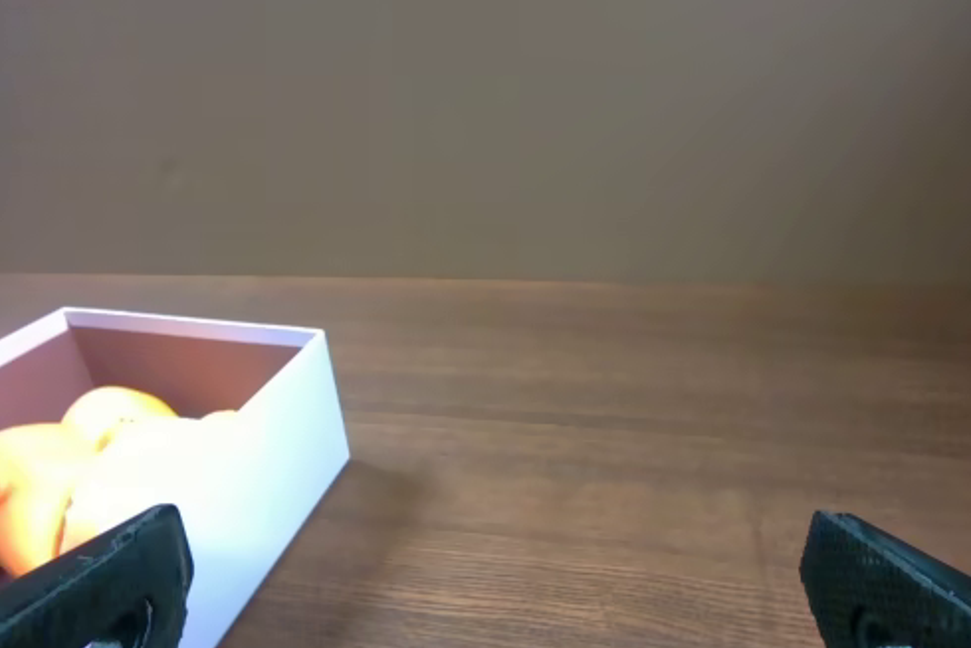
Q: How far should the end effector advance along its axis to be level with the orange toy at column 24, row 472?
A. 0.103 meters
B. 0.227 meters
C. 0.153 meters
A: C
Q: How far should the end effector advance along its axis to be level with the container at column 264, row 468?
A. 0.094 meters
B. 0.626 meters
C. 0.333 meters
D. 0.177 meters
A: D
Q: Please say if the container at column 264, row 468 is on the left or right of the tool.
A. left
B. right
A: A
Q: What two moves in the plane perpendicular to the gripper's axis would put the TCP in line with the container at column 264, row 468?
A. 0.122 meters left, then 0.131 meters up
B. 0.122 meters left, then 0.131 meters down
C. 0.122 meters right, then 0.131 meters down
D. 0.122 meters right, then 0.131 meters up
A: B
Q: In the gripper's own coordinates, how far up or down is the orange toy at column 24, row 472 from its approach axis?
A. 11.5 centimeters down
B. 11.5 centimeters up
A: A
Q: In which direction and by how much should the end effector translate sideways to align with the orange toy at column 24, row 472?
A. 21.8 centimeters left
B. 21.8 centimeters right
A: A
